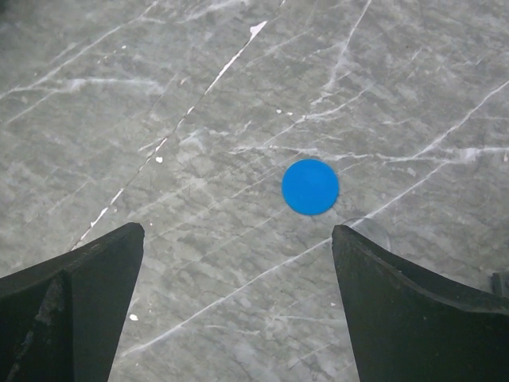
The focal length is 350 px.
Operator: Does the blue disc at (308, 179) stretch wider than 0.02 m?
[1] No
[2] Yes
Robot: 2
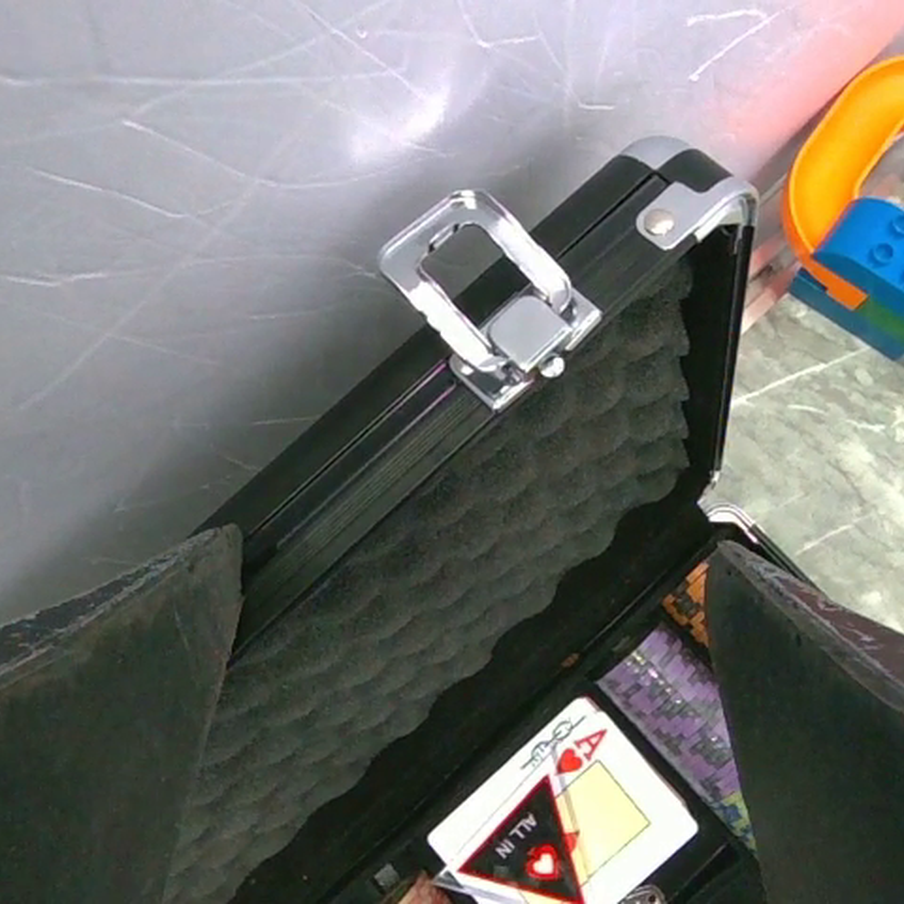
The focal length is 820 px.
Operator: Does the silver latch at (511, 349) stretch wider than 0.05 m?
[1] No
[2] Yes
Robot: 1
